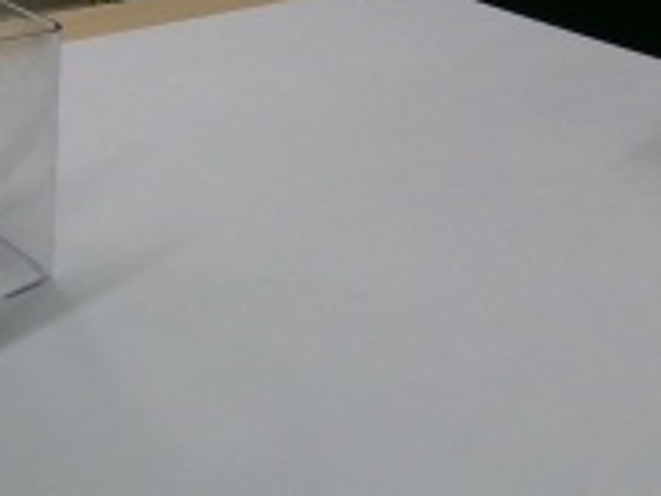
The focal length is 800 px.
Question: How far is the point at (159, 123) from where the picture was taken, in inches? No need to be exact. Don't use digits.
Answer: Fifteen inches.

Question: How far is the point at (361, 60) from where the picture was taken, in inches? No need to be exact. Don't use digits.
Answer: Twenty inches.

Question: How far is the point at (306, 417) from where the picture was taken, in inches? No need to be exact. Don't use digits.
Answer: Nine inches.

Question: How far is the point at (148, 428) from where the picture was taken, in inches? No need to be exact. Don't use digits.
Answer: Eight inches.

